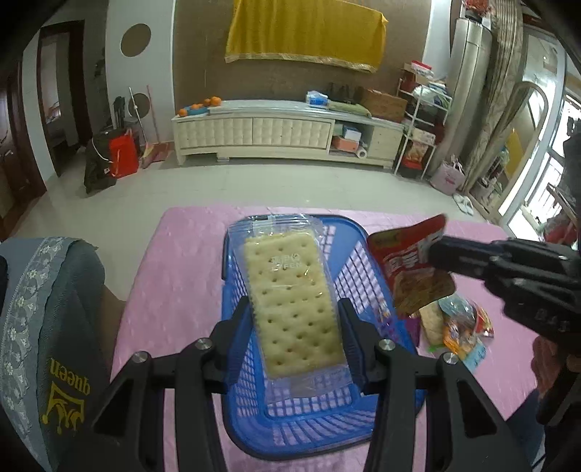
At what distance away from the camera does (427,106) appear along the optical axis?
1216 millimetres

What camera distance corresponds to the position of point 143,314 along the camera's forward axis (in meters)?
0.283

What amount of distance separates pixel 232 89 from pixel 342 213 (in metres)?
1.515

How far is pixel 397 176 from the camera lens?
162.3 centimetres

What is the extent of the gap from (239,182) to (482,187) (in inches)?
88.19

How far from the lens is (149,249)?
371 mm

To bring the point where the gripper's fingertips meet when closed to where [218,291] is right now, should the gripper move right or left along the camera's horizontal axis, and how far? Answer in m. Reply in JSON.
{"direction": "left", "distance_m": 0.121}

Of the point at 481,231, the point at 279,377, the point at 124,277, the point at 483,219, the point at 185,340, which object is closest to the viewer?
the point at 279,377

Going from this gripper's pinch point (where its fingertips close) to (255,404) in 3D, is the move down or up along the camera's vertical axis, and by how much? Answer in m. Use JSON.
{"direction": "down", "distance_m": 0.149}

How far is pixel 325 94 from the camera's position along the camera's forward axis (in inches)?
56.70

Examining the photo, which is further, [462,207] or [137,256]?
[462,207]

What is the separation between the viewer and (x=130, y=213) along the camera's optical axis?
104.1 centimetres

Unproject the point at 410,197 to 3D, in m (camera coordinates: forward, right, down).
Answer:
(1.435, 0.836, -0.331)

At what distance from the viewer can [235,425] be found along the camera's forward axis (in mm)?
119

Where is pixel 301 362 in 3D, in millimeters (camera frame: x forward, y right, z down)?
(97, 3, 57)

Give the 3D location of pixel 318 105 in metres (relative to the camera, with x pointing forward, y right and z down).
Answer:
(1.303, 0.163, -0.935)

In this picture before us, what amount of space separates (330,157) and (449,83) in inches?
50.42

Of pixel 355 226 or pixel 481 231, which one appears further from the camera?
pixel 481 231

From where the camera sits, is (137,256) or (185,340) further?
(137,256)

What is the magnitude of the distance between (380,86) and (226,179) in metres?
1.445

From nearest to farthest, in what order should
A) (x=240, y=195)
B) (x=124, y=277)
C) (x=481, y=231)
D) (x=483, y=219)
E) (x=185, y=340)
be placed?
1. (x=185, y=340)
2. (x=481, y=231)
3. (x=124, y=277)
4. (x=240, y=195)
5. (x=483, y=219)

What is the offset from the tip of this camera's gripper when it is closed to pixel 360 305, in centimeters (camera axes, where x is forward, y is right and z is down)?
(13.5, 8.4, 4.3)

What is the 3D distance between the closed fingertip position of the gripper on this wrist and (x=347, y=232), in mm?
184

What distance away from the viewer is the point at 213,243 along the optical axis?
0.402 meters

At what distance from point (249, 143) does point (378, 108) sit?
0.967 m

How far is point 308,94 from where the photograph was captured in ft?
4.413

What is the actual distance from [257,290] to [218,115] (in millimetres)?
1460
